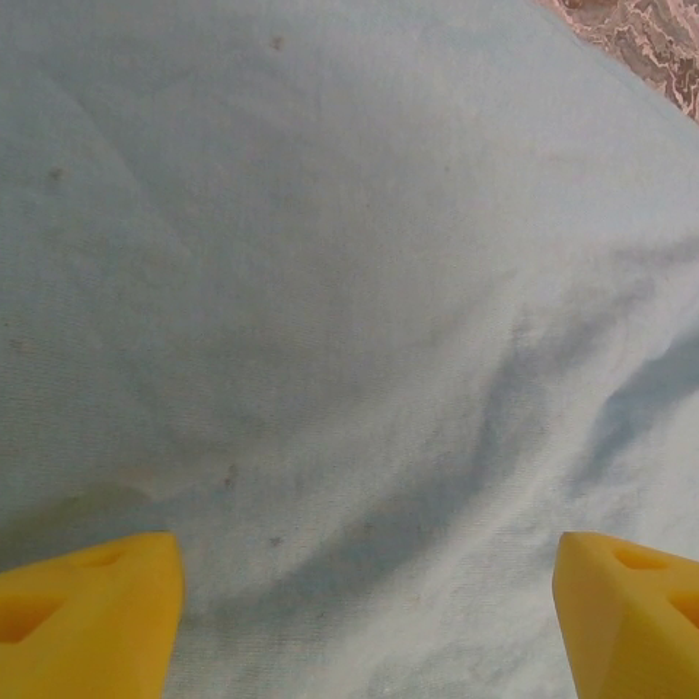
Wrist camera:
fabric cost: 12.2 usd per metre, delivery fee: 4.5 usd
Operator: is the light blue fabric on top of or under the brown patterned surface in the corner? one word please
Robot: on
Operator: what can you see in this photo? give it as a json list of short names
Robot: ["pale blue cloth", "gripper fingers", "brown patterned surface"]
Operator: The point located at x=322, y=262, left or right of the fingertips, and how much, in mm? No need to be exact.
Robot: Looks like 9 millimetres to the left.
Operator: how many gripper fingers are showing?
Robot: there are two gripper fingers showing.
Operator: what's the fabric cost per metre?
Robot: 12.2 usd per metre
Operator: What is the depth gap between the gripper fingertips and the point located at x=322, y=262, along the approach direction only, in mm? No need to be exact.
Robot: The point located at x=322, y=262 is 40 millimetres ahead.
